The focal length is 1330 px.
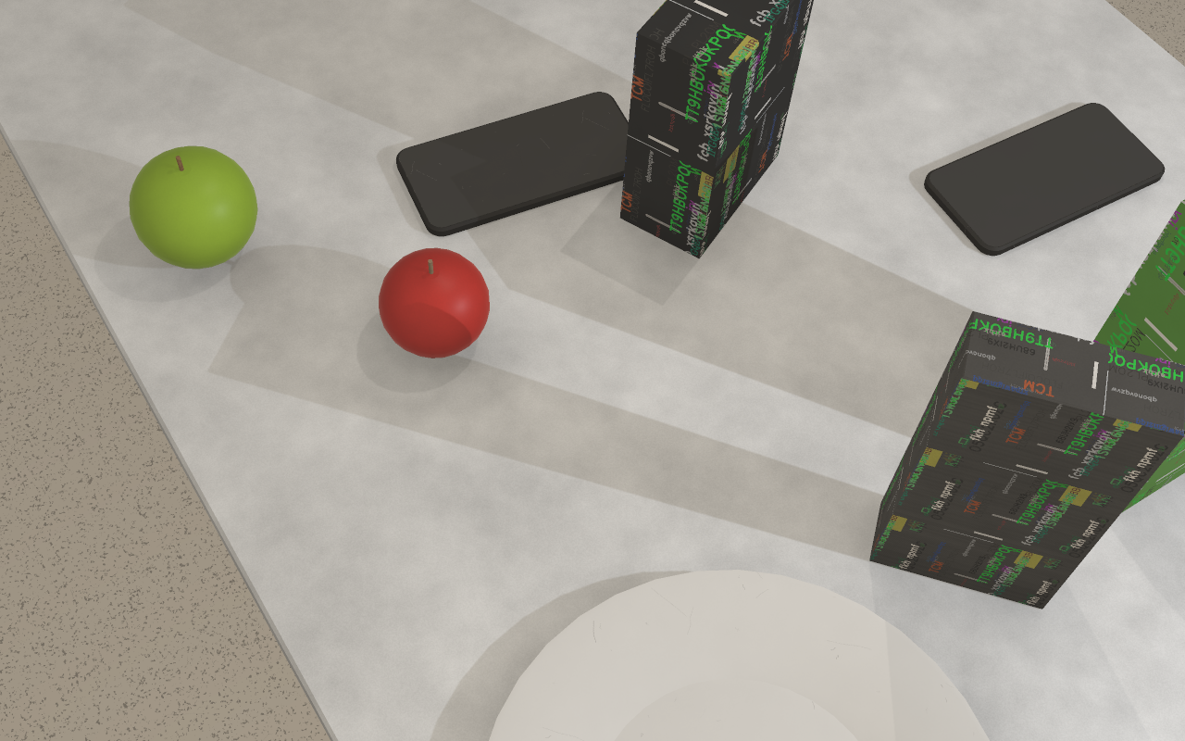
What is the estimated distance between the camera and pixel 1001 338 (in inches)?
22.59

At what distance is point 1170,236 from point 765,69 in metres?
0.24

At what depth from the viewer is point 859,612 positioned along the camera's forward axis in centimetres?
68.1

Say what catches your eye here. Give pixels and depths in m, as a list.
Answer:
- box (1026, 458): 0.597 m

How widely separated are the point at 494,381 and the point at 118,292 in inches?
9.14

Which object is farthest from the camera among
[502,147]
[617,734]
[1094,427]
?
[502,147]

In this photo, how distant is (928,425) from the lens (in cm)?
62.6

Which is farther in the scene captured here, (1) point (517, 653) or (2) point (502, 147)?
(2) point (502, 147)

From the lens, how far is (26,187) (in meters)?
1.66

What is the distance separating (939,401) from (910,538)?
0.335ft

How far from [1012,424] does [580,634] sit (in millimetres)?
236

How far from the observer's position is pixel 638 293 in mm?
806

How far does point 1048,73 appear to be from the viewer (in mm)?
924

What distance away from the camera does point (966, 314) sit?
0.81 m

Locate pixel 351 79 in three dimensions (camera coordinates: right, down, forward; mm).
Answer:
(-162, -195, 894)

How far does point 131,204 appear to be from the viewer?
30.12 inches

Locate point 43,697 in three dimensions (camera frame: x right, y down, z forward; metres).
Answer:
(-0.541, 0.321, 1.312)

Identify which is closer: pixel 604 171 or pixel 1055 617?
pixel 1055 617
